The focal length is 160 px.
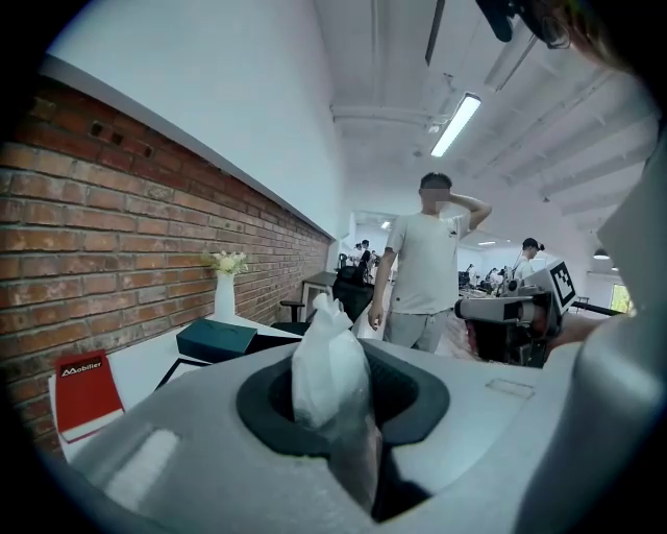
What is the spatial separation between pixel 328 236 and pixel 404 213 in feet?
5.490

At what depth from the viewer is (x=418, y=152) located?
199.0cm

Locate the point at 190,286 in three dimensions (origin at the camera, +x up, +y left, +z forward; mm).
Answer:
(-90, 610, 520)

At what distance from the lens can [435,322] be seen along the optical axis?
0.765 metres

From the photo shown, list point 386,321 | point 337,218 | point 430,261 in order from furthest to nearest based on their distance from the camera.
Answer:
point 337,218 > point 386,321 > point 430,261

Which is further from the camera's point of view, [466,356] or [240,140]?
[466,356]

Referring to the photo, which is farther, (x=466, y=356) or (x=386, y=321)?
(x=466, y=356)

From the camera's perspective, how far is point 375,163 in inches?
115.59

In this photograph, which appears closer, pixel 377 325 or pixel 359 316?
pixel 377 325

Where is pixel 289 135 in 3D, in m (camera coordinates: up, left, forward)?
(0.821, 0.291, 0.805)

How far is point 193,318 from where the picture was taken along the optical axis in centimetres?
53.6

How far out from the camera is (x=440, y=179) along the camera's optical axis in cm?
75.9

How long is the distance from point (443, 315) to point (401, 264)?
387 millimetres

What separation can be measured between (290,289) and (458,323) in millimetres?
3533

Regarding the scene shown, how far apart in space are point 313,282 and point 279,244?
0.806 metres

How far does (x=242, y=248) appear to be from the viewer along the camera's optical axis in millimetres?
826

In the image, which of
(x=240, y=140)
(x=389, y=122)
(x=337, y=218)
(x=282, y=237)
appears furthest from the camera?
(x=337, y=218)

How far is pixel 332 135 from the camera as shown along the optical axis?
5.408 ft

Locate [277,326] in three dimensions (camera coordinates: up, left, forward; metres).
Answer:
(-0.522, 0.482, 1.223)

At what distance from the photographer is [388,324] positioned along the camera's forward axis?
0.875 m

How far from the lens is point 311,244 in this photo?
205.7cm

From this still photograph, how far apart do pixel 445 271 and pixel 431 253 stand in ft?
0.427

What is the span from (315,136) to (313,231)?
1.131m
